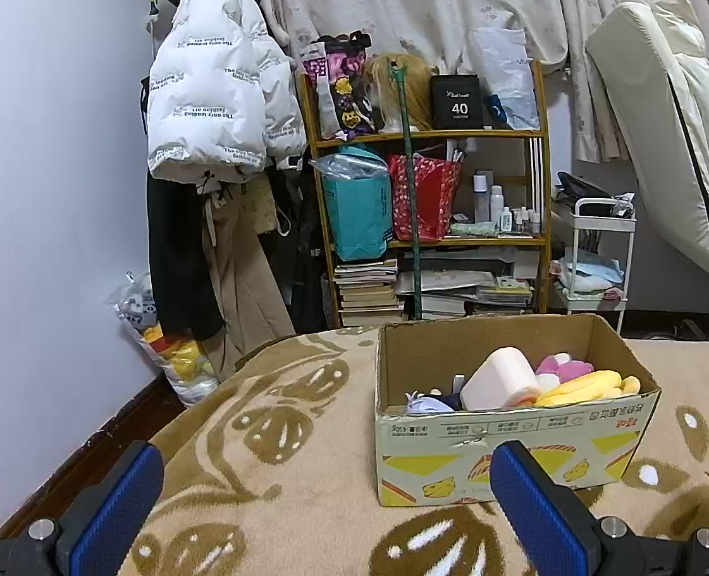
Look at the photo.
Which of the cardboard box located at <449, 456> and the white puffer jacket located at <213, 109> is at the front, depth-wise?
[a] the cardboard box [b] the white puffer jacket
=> a
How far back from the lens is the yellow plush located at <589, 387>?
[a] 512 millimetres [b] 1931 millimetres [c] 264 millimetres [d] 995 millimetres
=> c
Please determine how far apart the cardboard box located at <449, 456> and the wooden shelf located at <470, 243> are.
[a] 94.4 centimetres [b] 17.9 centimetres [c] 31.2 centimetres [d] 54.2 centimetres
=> a
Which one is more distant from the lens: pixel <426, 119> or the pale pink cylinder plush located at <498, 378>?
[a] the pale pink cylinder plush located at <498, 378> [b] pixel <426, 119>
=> b
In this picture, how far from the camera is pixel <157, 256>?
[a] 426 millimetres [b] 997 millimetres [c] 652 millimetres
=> b
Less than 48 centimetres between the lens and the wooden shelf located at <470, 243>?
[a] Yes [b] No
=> b
